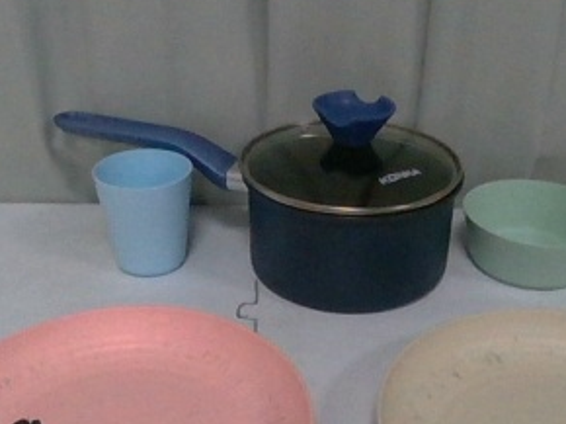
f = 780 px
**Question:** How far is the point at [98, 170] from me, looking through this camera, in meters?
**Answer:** About 0.607 m from the camera.

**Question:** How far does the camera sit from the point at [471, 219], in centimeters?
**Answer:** Somewhere near 62.2 cm.

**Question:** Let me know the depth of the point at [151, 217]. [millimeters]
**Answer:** 592 mm, roughly.

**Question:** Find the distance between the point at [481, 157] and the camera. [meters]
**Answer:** 0.680 m from the camera.

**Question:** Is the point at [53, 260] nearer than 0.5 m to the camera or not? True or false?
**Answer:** False

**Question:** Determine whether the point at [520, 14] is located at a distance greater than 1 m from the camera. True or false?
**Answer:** False

